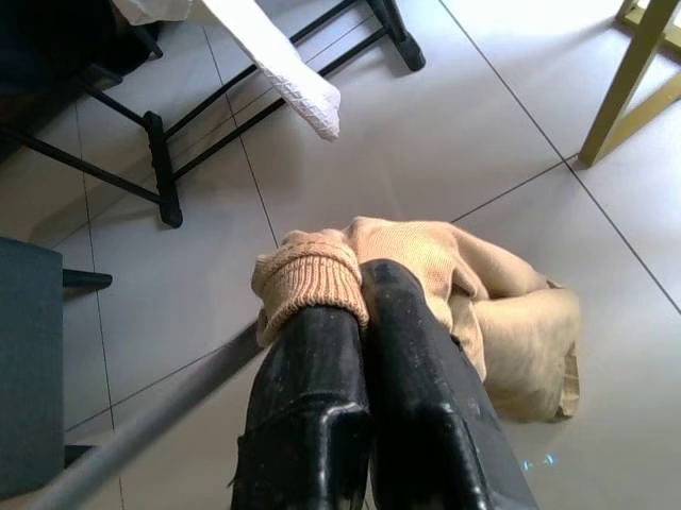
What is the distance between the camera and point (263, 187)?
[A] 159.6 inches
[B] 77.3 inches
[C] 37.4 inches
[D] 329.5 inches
C
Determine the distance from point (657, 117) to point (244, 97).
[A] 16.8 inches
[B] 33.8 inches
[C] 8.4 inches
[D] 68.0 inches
B
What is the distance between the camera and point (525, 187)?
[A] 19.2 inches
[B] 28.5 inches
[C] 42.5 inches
B
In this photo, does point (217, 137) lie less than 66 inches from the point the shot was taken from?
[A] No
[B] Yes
B
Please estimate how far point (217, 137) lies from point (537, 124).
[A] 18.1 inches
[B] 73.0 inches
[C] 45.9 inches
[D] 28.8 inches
D
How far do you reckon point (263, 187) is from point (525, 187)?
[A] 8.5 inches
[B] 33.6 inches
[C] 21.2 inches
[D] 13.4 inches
C
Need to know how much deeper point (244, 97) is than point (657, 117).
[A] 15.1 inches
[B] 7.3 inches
A
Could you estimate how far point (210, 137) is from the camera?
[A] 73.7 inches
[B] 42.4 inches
B
